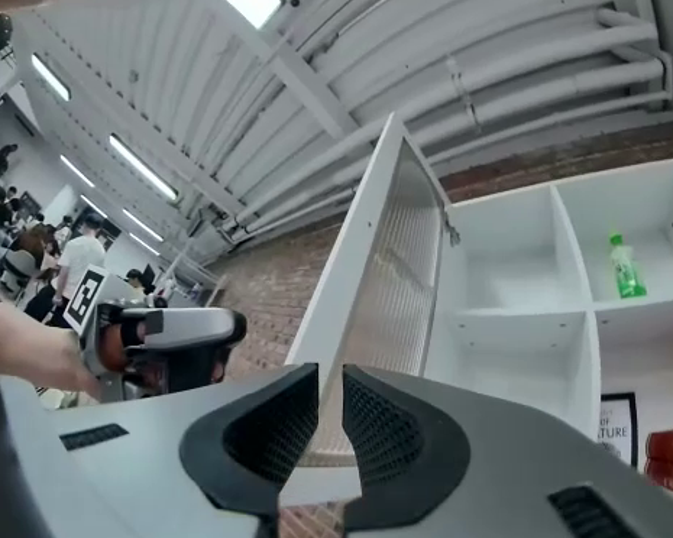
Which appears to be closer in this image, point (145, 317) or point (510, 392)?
point (145, 317)

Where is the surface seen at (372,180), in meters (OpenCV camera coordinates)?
(0.054, -0.131, 0.304)

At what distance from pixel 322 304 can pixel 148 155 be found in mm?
3142

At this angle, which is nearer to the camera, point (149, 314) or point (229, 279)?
point (149, 314)

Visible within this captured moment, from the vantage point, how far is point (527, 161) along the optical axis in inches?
30.28

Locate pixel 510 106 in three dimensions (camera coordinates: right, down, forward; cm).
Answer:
(74.0, -67.8, 63.7)

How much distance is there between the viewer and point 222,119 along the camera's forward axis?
61.83 inches

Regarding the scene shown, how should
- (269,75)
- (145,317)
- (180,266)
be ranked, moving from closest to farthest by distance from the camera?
(145,317) → (269,75) → (180,266)

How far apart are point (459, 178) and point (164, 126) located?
2909 millimetres

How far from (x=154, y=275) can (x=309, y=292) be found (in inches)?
122.20

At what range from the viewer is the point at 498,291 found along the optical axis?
0.560m

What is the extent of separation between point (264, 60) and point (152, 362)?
150.6 centimetres

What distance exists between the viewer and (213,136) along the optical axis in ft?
5.819

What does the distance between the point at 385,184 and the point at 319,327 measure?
0.243 m

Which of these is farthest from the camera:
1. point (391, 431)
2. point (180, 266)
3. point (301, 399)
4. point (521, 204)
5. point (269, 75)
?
point (180, 266)

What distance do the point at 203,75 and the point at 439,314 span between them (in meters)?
2.236

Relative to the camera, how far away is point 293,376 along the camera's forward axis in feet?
0.304

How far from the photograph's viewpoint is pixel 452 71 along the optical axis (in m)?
0.667

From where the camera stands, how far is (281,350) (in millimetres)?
1177

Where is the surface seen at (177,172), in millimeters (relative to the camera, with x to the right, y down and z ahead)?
(-1873, -1109, 2087)

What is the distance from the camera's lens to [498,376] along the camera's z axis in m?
0.443

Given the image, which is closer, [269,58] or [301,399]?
[301,399]

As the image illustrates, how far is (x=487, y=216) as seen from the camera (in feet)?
1.712
